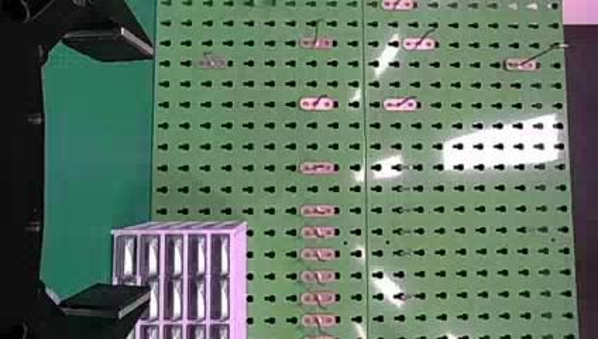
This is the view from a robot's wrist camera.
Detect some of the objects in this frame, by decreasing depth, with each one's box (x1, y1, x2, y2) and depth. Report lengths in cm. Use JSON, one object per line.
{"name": "green pegboard", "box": [152, 0, 577, 339], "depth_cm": 71.1}
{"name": "purple drawer cabinet", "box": [111, 222, 247, 339], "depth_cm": 53.9}

